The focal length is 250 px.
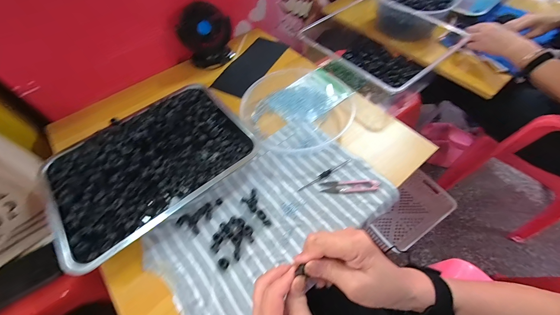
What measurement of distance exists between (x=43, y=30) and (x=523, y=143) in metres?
1.24

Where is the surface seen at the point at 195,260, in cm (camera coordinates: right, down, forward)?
(-13.1, 16.1, 38.3)

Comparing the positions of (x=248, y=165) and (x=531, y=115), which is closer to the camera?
(x=248, y=165)

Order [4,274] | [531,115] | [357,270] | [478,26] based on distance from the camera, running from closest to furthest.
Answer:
1. [357,270]
2. [4,274]
3. [478,26]
4. [531,115]

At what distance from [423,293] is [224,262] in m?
0.26

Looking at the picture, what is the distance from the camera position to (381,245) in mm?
840

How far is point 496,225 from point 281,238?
95.7 cm

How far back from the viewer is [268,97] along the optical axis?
0.56m

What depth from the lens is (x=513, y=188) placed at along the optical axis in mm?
993

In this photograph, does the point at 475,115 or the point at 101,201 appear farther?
the point at 475,115

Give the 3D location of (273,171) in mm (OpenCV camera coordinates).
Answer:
(-12, 27, 462)

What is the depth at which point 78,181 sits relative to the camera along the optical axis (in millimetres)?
411

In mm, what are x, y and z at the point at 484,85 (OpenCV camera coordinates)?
(518, -181, 622)

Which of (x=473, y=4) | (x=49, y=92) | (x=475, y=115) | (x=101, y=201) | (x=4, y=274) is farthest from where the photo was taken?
(x=473, y=4)

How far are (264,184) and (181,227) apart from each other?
155 millimetres

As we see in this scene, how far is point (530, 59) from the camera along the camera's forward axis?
0.56m

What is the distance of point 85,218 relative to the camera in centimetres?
39.1

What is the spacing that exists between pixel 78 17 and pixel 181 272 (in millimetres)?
670

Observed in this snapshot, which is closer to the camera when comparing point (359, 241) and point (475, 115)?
point (359, 241)

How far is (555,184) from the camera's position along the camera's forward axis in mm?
697

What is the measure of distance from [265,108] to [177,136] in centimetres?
18.9

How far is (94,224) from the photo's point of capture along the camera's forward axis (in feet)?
1.28

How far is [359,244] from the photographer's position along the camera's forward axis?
26.2cm
